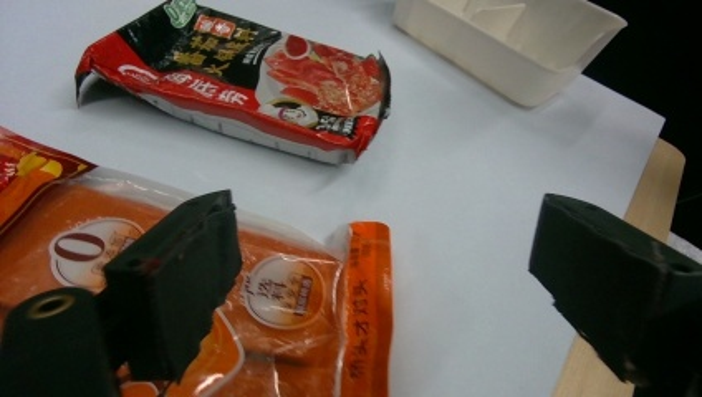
What's the depth of pixel <264, 68> in this frame? Give it in centimetres. Leave out the unit.
27.3
Out of pixel <206, 333> and pixel <356, 204>, which one is the farther away?
pixel <356, 204>
what is distance of pixel <282, 60> to the camera
Give it in centimetres. Leave out the unit.
28.5
Say the depth of pixel <264, 253>. Give it in centimetres. Leave out the unit.
17.2
What distance separates pixel <207, 133> from the camera? Give it in centimetres. Leave out the unit.
24.8
What's the range from the camera to pixel <406, 47>? Give it in centimetres. Leave out the unit.
42.5
Give an estimate of the distance between pixel <264, 68> and pixel <206, 333>. Give it in centimetres. Leave out the unit.
23.8
